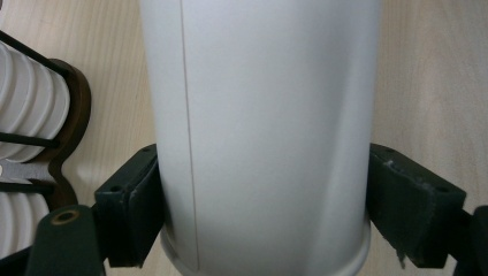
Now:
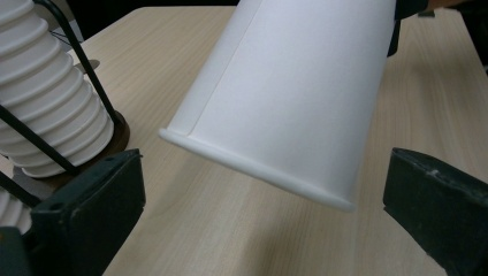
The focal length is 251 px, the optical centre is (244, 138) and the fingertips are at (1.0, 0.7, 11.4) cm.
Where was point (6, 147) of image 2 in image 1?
out of view
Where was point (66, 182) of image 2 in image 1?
[52, 156]
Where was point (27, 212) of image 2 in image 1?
[37, 199]
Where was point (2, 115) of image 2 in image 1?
out of view
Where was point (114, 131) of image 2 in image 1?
[68, 85]
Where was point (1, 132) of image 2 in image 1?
out of view
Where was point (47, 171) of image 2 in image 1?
[29, 154]
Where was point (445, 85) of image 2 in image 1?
out of view
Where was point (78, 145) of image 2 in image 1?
[39, 119]
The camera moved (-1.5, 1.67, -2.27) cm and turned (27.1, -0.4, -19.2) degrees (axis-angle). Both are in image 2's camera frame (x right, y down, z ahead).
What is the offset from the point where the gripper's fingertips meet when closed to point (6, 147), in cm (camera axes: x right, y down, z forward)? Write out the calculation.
Match in image 1: out of view, so can't triangulate
Depth by eye: about 18.5 cm
Right of the camera: about -17.7 cm
Down from the camera: about 0.7 cm
From the fingertips = (right, down, depth) - fingertips = (-17.7, 0.7, 18.5) - (1.0, 0.7, 11.4) = (-18.7, 0.0, 7.1) cm
Between the fingers? no
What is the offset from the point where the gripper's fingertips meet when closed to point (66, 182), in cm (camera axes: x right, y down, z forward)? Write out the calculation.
Match in image 1: (52, 156)
Lens distortion: small
Corrected for the turn = (52, 156) rotated by (-27.1, 0.4, 19.2) degrees = (22, 211)
Shift in x = 22 - 66 = -44 px
Pixels from centre = 22 - 244 = -222 px
Depth = (focal length * move right - pixels from centre * move ahead) / shift = (251 * (-1.5) - (-222) * (-2.27)) / (-44) = (-376.5 - 503.94) / (-44) = -880.44 / (-44) = 20.0 cm
Right of the camera: about -14.4 cm
Down from the camera: about 3.5 cm
From the fingertips = (right, down, depth) - fingertips = (-14.4, 3.5, 20.0) - (1.0, 0.7, 11.4) = (-15.4, 2.8, 8.6) cm
Between the fingers? no
